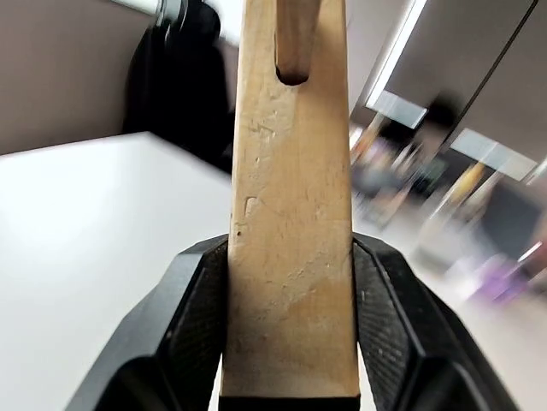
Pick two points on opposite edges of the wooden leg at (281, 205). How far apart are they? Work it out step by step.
Actual span ≈ 3.9 cm
Endpoints: (232, 205), (350, 205)
Apparent span = 350 − 232 = 118 px
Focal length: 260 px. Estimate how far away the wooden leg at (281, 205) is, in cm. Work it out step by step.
Distance from the camera = focal length × actual span / apparent span = 260 × 3.9 / 118 = 8.6 cm
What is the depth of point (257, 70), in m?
0.091
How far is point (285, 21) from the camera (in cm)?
7.5
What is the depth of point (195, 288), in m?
0.063
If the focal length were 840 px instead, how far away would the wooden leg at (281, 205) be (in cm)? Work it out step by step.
Distance from the camera = focal length × actual span / apparent span = 840 × 3.9 / 118 = 27.8 cm
